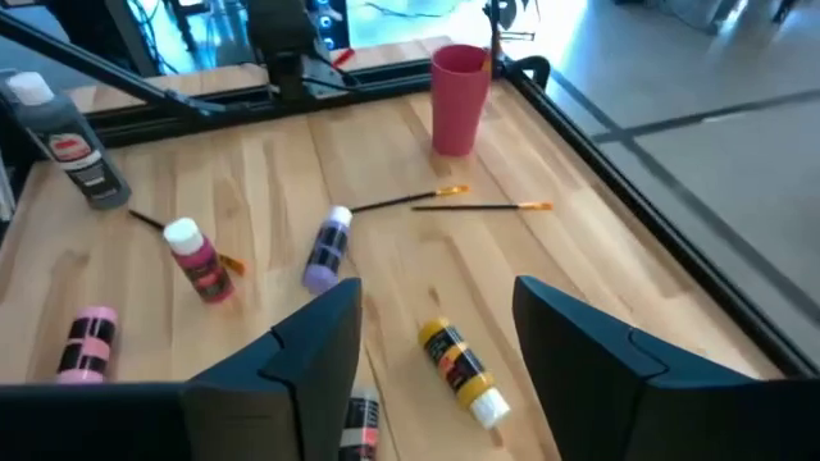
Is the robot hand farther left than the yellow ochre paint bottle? Yes
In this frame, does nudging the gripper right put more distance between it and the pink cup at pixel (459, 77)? No
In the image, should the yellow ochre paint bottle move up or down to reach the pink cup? Up
